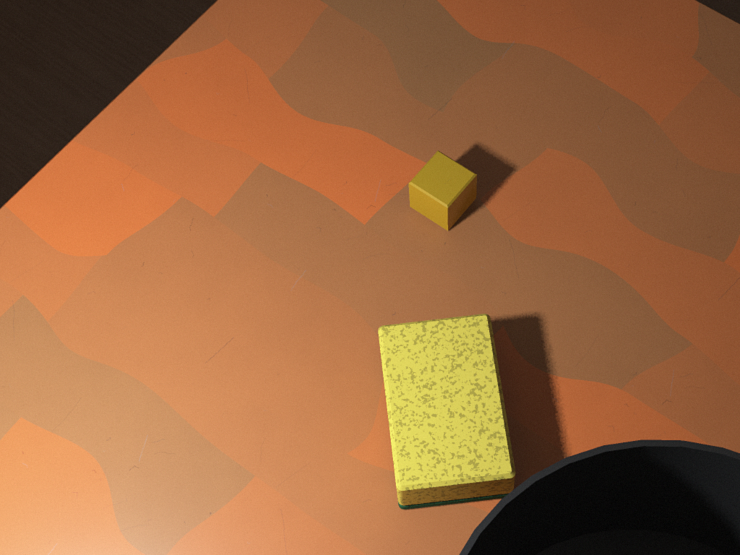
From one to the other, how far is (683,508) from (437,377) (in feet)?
0.457

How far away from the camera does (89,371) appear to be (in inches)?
29.26

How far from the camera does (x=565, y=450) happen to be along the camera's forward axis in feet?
2.317

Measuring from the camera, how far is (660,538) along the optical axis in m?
0.677

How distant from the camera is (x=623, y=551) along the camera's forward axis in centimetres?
67.5

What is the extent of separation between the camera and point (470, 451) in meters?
0.674

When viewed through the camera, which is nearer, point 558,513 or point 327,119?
point 558,513

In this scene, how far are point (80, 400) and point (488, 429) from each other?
0.226 metres

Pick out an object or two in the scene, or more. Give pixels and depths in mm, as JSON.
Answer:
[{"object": "sponge", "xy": [446, 412], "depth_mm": 685}]

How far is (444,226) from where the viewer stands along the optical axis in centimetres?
77.0

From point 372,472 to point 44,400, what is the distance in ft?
0.611

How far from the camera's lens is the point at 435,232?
0.773 m

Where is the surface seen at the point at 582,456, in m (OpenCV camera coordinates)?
(0.093, 0.078, 0.584)

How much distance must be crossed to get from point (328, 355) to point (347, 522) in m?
0.096

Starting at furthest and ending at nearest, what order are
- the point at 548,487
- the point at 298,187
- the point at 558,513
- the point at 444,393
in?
the point at 298,187, the point at 444,393, the point at 558,513, the point at 548,487

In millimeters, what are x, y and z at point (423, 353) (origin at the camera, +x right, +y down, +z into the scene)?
(28, 40, 701)

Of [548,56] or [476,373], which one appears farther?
[548,56]

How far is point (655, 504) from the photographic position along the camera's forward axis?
646 mm
